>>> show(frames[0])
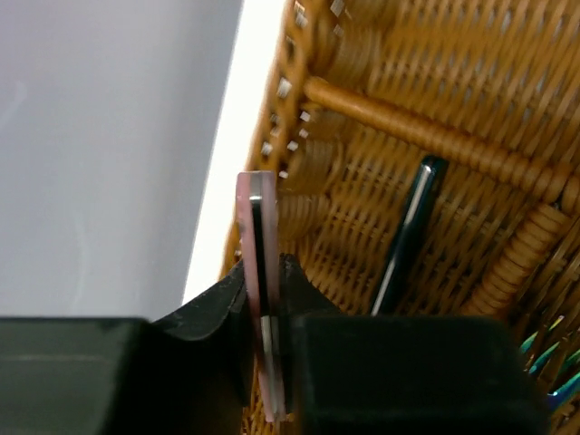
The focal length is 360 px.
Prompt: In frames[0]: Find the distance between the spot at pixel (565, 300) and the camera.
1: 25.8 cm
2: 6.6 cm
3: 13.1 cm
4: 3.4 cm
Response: 3

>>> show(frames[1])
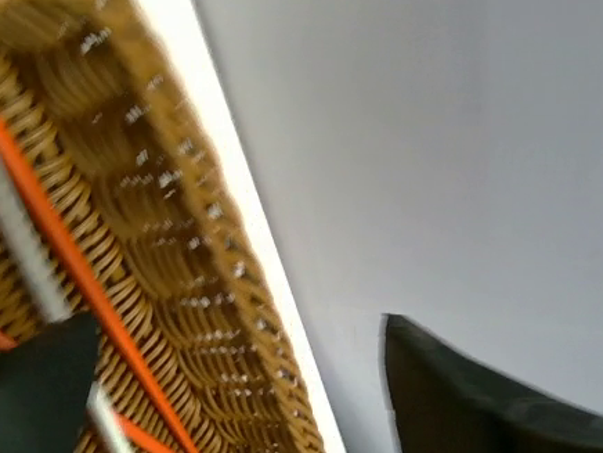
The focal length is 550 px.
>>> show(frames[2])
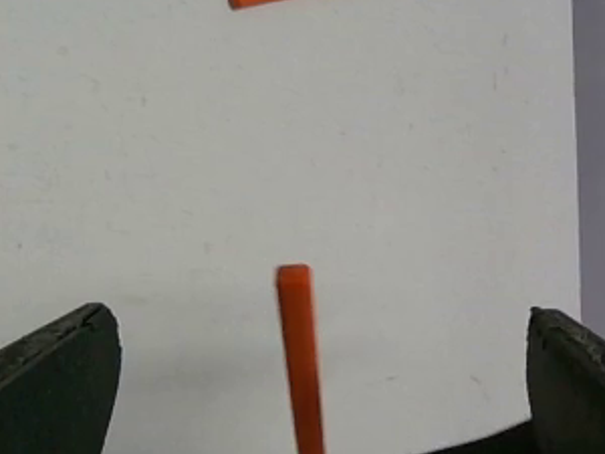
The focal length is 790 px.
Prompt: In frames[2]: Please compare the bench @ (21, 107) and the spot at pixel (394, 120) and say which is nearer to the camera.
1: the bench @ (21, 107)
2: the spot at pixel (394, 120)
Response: 1

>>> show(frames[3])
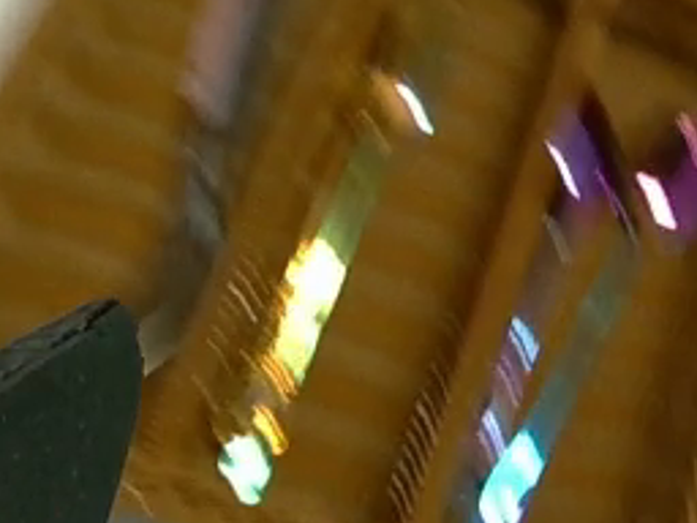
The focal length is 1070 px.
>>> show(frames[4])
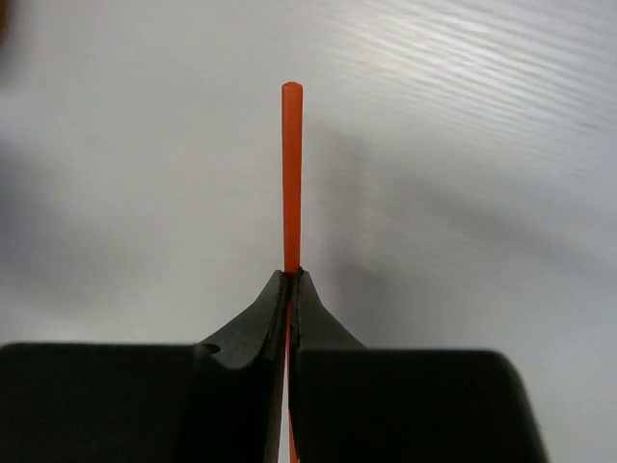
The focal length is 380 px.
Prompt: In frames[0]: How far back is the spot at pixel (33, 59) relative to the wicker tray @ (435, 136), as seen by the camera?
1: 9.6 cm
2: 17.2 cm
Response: 1

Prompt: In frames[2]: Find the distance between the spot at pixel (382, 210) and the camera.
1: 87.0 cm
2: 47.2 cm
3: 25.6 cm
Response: 2

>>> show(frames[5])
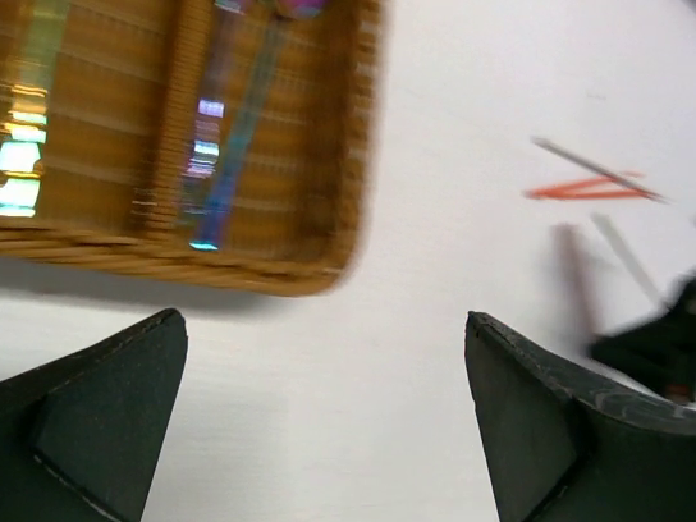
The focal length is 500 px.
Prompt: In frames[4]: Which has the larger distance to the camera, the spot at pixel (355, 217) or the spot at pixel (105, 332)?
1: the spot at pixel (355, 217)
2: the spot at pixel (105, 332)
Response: 2

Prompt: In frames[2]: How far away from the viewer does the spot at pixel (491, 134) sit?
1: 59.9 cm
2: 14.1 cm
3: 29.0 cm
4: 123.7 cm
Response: 1

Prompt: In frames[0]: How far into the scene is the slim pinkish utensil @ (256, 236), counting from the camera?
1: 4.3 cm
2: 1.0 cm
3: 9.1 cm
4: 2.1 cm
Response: 3

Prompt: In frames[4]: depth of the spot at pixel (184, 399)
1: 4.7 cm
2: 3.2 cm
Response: 2

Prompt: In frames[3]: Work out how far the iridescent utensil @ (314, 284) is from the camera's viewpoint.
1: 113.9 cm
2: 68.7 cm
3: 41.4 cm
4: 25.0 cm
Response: 3

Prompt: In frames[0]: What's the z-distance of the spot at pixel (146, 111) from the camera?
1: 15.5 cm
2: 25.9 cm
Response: 2

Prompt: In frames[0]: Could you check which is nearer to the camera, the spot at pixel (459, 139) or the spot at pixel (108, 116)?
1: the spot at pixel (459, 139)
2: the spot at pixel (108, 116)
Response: 1

